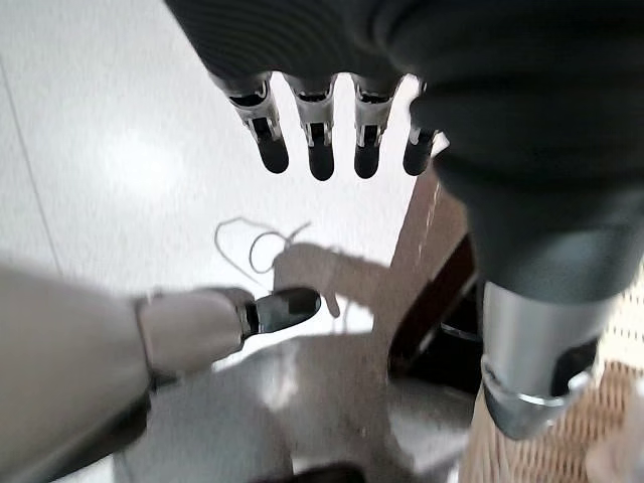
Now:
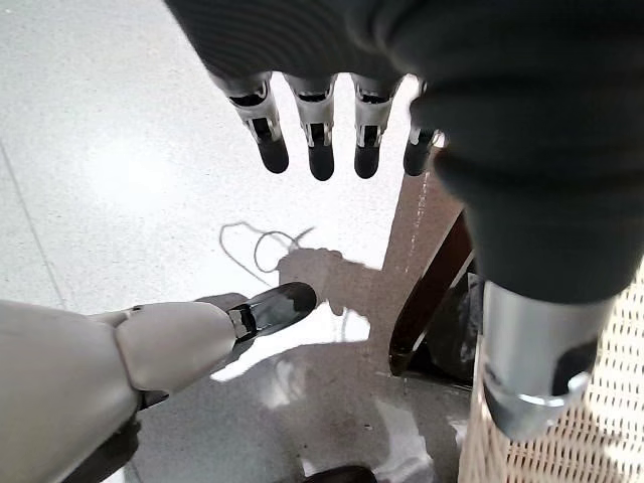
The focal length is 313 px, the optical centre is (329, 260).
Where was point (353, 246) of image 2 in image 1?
[355, 247]
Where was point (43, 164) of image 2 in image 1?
[58, 146]
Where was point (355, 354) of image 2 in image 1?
[354, 358]
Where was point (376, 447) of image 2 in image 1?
[371, 450]
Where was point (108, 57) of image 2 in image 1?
[130, 48]
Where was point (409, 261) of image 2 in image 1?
[412, 267]
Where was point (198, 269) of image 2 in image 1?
[203, 260]
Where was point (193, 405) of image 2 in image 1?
[187, 396]
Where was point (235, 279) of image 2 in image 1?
[239, 273]
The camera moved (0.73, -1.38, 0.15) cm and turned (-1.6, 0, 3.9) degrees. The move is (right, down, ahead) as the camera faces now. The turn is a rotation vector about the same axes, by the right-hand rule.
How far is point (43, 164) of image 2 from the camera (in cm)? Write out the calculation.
Match in image 1: (58, 146)
Lens distortion: small
Corrected for the turn = (58, 146) rotated by (1.6, 0, -3.9) degrees = (48, 155)
Shift in y = 155 - 164 = -9 px, too small to triangulate
Depth ~ 50.2 cm
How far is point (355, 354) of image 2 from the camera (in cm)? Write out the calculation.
Match in image 1: (354, 358)
Lens distortion: small
Corrected for the turn = (354, 358) rotated by (1.6, 0, -3.9) degrees = (360, 347)
Shift in y = 347 - 354 = -7 px, too small to triangulate
Depth ~ 53.3 cm
